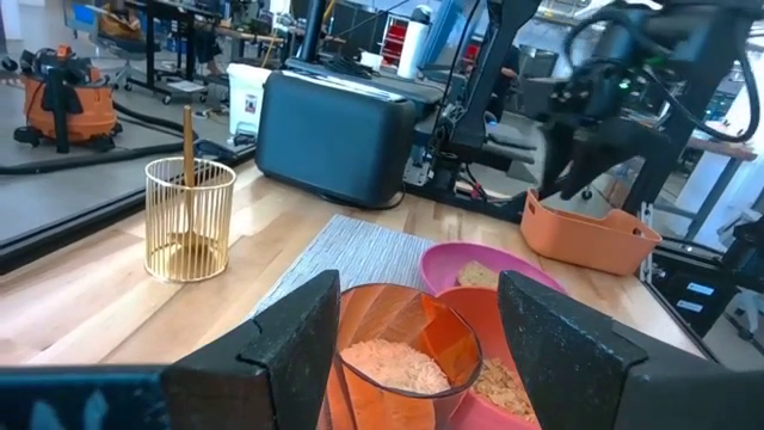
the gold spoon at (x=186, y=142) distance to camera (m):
0.302
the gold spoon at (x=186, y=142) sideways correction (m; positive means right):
-0.167
